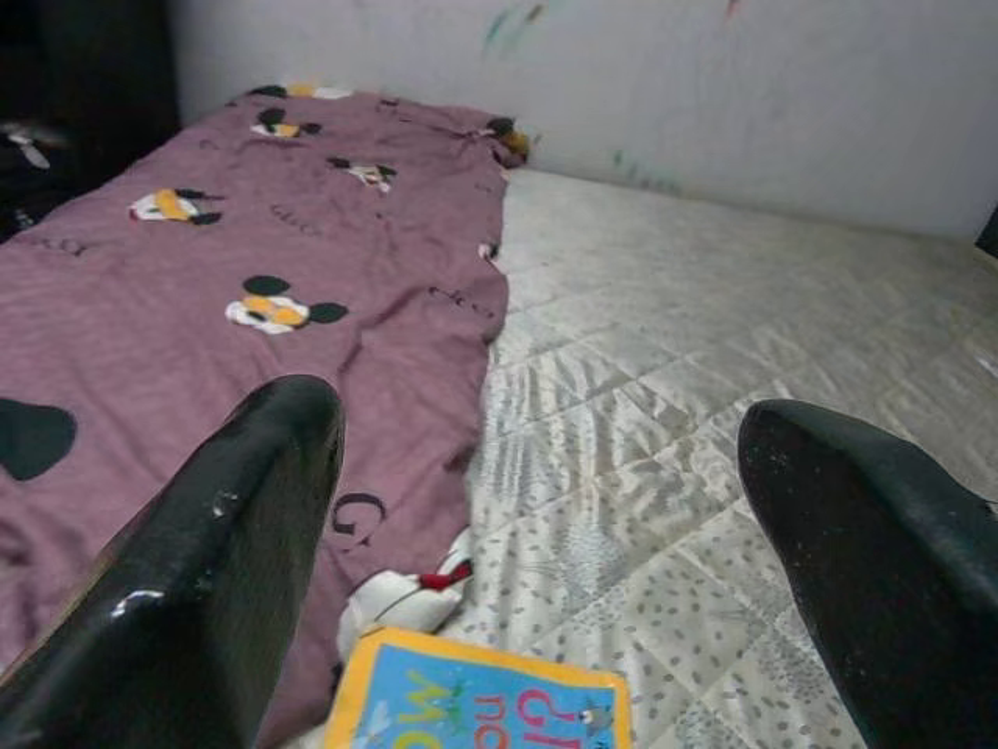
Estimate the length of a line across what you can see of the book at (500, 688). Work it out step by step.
Actual span ≈ 18.9 cm
Edge pixels: (342, 688), (626, 688)
Span in pixels = 626 - 342 = 284 px
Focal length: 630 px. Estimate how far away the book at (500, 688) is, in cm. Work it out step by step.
Distance from the camera = focal length * actual span / span in pixels = 630 * 18.9 / 284 = 41.9 cm
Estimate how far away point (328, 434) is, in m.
0.093
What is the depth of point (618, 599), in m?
0.495
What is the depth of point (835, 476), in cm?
7.6
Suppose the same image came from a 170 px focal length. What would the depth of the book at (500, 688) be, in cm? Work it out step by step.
Distance from the camera = focal length * actual span / span in pixels = 170 * 18.9 / 284 = 11.3 cm
